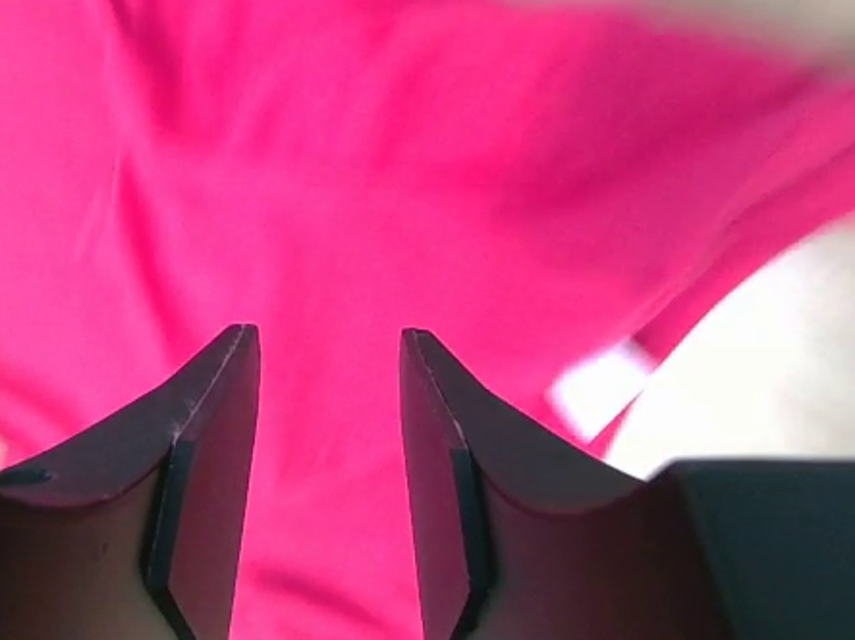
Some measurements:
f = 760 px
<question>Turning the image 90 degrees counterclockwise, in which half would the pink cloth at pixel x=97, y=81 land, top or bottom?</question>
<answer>Bottom</answer>
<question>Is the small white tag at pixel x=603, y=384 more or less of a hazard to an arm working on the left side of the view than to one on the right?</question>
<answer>Less</answer>
